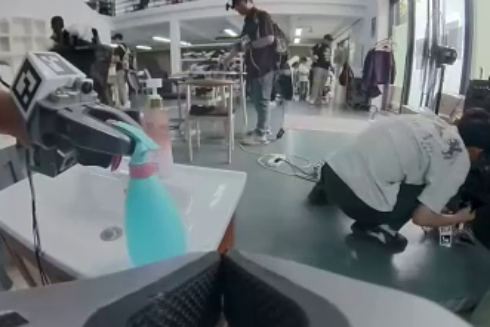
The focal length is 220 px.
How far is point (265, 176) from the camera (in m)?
1.686
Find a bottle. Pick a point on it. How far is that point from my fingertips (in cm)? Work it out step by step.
Where the fingertips would meet: pixel (207, 243), depth: about 10.7 cm
Bottle: pixel (153, 120), depth: about 55.3 cm
Ahead = object depth - fingertip depth = 55.3 - 10.7 = 44.6 cm
Right of the fingertips: about -16.7 cm
Down from the fingertips: about -9.8 cm
Straight-line distance = sqrt(ahead^2 + right^2 + down^2) = sqrt(44.6^2 + (-16.7)^2 + (-9.8)^2) = 48.6 cm
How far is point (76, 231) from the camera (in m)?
0.380
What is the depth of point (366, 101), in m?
4.776
